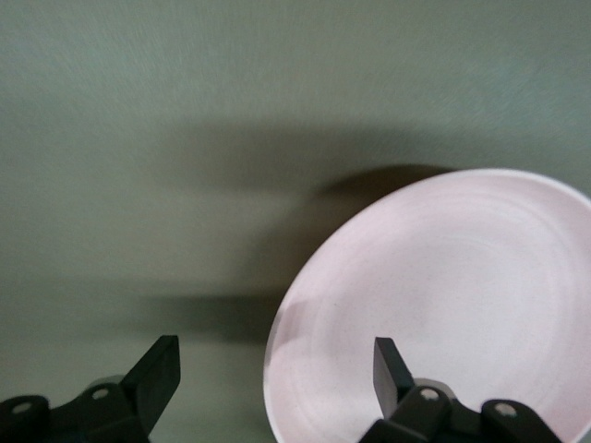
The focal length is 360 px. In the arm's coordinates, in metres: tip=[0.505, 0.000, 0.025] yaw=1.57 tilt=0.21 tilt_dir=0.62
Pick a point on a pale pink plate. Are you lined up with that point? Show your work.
Pale pink plate: pixel (464, 267)
Where the gripper would land: (274, 347)
Gap right in the image ≈ 0.108 m
Gap up in the image ≈ 0.027 m
Image right, in the arm's axes = (cos(yaw), sin(yaw)) = (cos(1.57), sin(1.57)) = (0.001, 1.000)
Image up, in the arm's axes = (-sin(yaw), cos(yaw)) = (-1.000, 0.001)
Move = gap right · image right + gap up · image up = 0.108 · (0.001, 1.000) + 0.027 · (-1.000, 0.001) = (-0.027, 0.108) m
Target = tip + move = (0.505, 0.000) + (-0.027, 0.108) = (0.478, 0.108) m
Length of the move = √((-0.027)² + 0.108²) = 0.111 m
Lined up (within 0.02 m)? 0.111 ≥ 0.02, so no
